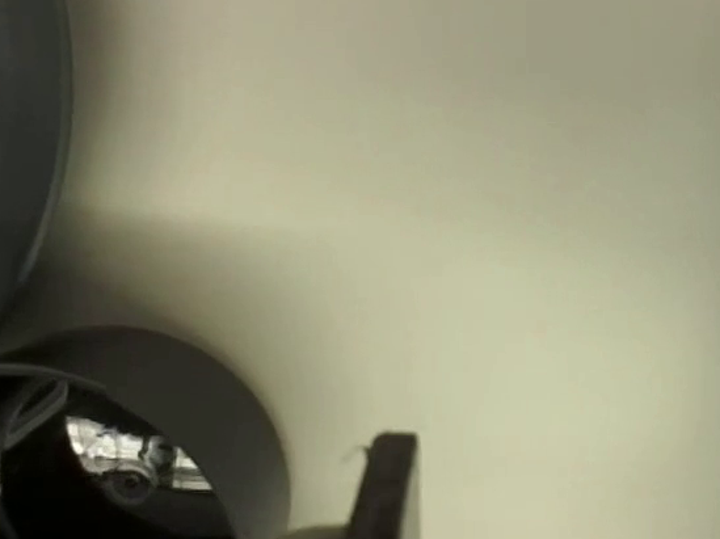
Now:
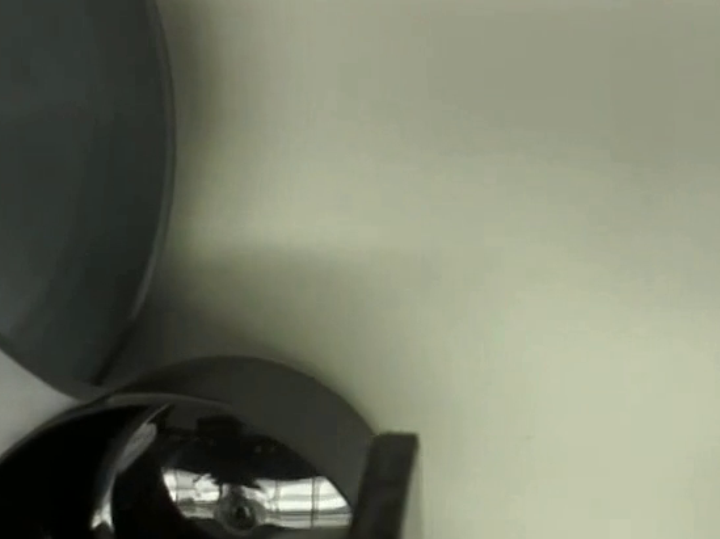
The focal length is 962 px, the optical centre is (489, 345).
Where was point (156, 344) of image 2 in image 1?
[47, 309]
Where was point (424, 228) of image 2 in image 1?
[330, 208]
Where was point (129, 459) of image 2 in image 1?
[26, 424]
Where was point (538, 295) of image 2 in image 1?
[441, 283]
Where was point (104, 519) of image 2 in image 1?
out of view
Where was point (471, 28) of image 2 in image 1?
[387, 9]
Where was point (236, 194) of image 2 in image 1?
[139, 161]
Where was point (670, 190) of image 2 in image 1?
[579, 187]
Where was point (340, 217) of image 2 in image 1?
[245, 190]
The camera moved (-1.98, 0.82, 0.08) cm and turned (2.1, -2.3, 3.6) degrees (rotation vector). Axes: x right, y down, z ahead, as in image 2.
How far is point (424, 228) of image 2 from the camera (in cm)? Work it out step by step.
Match in image 1: (330, 208)
Lens distortion: small
Corrected for the turn = (330, 208) rotated by (-2.1, 2.3, -3.6) degrees = (363, 253)
Parallax in x = 363 − 424 = -61 px
Pixels from centre = 363 − 489 = -126 px
Depth = (focal length × move right − pixels from centre × move ahead) / parallax = (962 × (-1.98) − (-126) × 0.08) / (-61) = (-1904.76 − (-10.08)) / (-61) = -1894.68 / (-61) = 31.1 cm
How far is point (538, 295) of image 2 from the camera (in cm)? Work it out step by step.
Match in image 1: (441, 283)
Lens distortion: small
Corrected for the turn = (441, 283) rotated by (-2.1, 2.3, -3.6) degrees = (477, 320)
Parallax in x = 477 − 538 = -61 px
Pixels from centre = 477 − 489 = -12 px
Depth = (focal length × move right − pixels from centre × move ahead) / parallax = (962 × (-1.98) − (-12) × 0.08) / (-61) = (-1904.76 − (-0.96)) / (-61) = -1903.8 / (-61) = 31.2 cm
